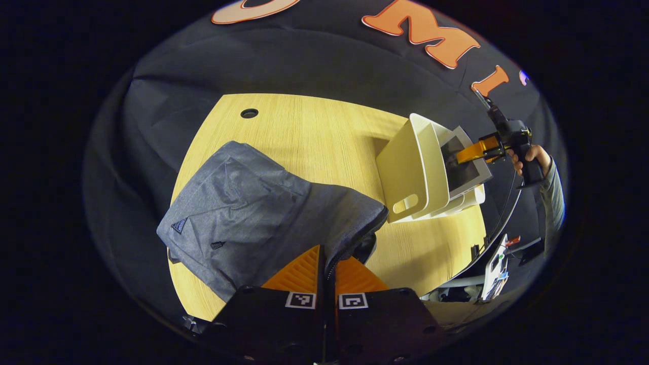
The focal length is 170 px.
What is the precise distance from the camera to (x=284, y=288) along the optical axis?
7.4cm

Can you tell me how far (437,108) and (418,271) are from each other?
0.725 meters

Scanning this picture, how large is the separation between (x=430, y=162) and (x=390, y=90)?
1.168ft

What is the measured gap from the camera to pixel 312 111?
19.01 inches

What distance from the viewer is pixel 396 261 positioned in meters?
0.328

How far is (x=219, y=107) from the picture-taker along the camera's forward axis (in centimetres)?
41.0

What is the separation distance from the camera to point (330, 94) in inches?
19.82

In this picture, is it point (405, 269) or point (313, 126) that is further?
point (313, 126)

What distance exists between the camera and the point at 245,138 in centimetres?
37.7

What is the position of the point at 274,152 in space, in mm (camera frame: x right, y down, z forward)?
(-120, -93, 378)

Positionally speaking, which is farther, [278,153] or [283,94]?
[283,94]

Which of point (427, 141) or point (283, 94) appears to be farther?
point (283, 94)

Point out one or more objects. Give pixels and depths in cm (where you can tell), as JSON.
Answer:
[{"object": "grey book", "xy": [469, 175]}, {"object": "grey schoolbag", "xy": [243, 213], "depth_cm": 26.7}, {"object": "white bookshelf", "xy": [405, 167], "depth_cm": 33.7}, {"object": "grey sleeve", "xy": [555, 195]}, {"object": "wooden table", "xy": [304, 126], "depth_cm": 44.4}]

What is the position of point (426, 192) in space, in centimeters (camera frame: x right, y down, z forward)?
(19.9, 1.4, 26.8)

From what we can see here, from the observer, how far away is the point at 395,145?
37.6 centimetres

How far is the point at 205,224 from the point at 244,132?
29.1 cm

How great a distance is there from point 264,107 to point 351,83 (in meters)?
0.308

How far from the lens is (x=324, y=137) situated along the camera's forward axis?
442mm
